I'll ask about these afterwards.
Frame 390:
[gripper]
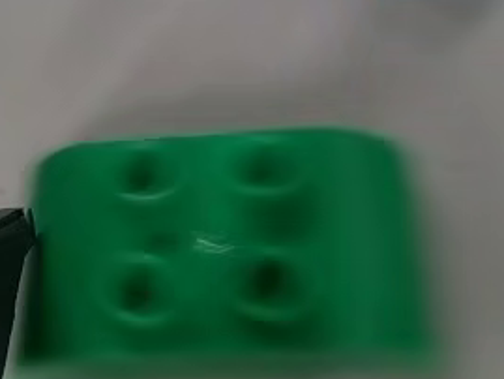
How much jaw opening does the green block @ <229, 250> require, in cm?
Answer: 3.2 cm
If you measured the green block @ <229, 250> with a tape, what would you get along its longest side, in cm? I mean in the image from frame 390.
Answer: 5.4 cm
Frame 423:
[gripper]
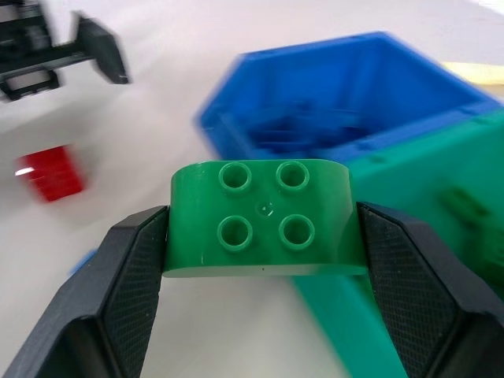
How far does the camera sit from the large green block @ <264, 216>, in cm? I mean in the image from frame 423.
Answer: 8.9 cm
